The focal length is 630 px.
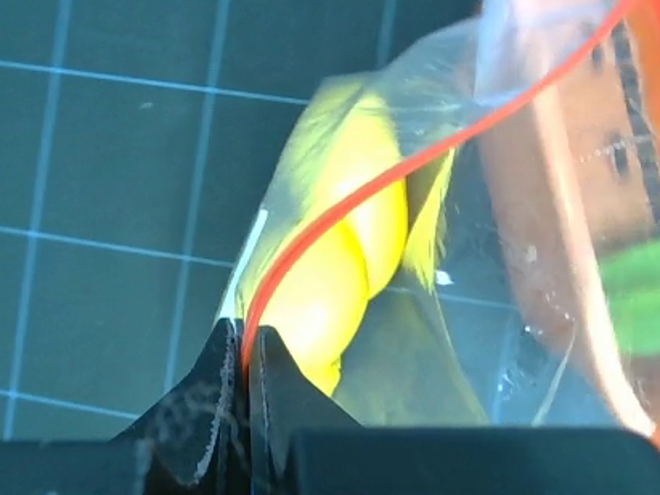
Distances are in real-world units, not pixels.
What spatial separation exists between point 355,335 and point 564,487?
1.215 ft

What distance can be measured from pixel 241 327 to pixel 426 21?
31.5cm

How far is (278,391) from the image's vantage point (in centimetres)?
9.8

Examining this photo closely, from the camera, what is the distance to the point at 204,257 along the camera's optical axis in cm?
39.9

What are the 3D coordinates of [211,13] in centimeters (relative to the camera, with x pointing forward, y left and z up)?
(39.6, 7.6, 14.8)

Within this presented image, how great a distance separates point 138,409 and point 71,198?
0.14m

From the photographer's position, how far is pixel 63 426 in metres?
0.40

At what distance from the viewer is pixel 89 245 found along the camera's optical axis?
39.7cm

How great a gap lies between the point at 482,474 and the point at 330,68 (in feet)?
1.26

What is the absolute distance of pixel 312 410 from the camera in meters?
0.09

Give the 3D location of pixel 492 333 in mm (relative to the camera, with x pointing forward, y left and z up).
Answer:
(407, -101, -54)

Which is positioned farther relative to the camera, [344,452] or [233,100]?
[233,100]

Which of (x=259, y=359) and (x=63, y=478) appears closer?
(x=63, y=478)

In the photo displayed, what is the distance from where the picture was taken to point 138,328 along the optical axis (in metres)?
0.40

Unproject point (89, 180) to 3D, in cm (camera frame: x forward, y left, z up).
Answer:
(39.6, 15.6, 4.3)

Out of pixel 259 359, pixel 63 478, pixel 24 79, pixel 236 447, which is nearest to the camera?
pixel 63 478

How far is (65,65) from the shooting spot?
1.295 ft

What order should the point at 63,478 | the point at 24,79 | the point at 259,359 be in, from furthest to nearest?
the point at 24,79, the point at 259,359, the point at 63,478

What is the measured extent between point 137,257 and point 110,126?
0.09 m

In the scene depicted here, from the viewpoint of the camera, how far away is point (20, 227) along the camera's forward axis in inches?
15.58

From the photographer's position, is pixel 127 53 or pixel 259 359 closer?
pixel 259 359

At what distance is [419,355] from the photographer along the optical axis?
15.94 inches

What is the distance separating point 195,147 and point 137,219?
0.06m
